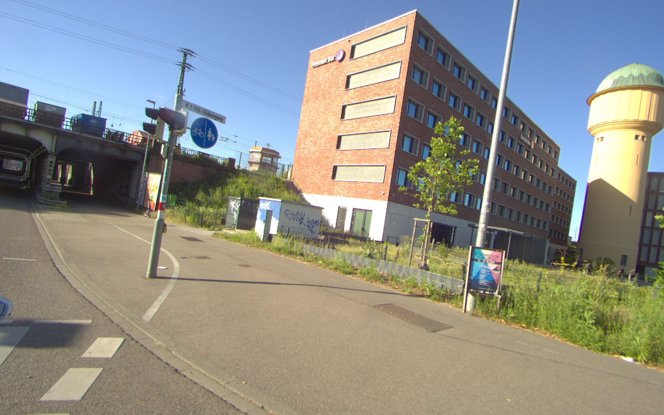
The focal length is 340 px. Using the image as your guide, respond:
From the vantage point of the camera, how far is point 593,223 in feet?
207

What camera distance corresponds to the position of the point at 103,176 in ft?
144

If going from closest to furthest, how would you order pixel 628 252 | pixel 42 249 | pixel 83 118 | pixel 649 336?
pixel 649 336 < pixel 42 249 < pixel 83 118 < pixel 628 252

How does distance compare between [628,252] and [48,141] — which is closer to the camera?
[48,141]

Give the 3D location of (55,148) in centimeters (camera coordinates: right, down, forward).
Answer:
(-2198, -517, 2696)

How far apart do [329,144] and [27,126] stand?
80.9 feet

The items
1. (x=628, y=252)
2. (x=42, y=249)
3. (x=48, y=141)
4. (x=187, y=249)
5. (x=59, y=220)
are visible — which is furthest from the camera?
(x=628, y=252)

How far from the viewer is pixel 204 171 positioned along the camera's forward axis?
1354 inches

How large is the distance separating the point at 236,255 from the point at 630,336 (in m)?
9.13

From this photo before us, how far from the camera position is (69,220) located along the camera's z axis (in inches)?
593

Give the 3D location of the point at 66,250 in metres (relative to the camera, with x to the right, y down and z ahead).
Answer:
(-6.52, 0.79, 8.33)

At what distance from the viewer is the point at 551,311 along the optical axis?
6036 mm

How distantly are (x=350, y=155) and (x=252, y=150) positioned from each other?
45.7m

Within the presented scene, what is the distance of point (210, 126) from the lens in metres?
6.93

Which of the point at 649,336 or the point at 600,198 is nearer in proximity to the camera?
the point at 649,336

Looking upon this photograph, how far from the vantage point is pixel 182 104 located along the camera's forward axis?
255 inches

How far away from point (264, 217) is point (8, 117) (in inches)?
942

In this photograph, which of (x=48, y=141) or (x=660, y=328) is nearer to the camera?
(x=660, y=328)

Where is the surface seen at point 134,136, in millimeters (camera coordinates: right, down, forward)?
(-17650, -6823, 30210)

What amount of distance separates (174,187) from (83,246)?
23.3 meters

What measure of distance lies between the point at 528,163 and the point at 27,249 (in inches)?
2233

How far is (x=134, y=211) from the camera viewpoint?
27.2 meters

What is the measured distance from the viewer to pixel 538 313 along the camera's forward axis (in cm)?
617
